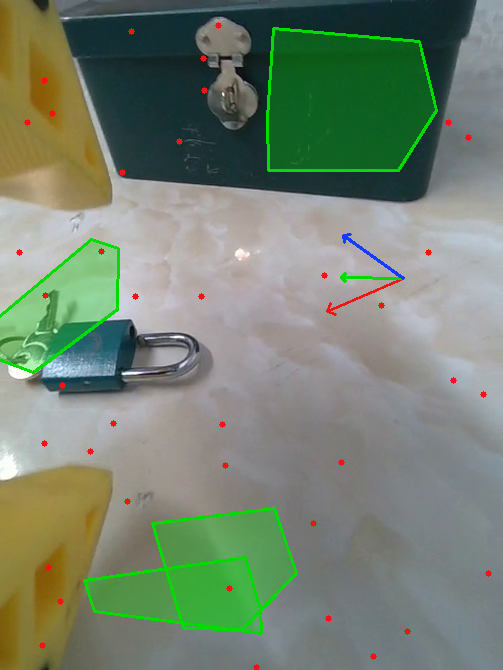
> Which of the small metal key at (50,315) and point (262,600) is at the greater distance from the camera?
small metal key at (50,315)
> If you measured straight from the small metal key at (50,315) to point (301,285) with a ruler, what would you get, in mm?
94
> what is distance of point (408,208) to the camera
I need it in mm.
180
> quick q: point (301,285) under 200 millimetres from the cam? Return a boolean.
true
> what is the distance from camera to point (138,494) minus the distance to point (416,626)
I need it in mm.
25
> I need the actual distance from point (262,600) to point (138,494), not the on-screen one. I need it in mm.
40
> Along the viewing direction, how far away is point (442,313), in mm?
137
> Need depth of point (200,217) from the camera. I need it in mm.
194
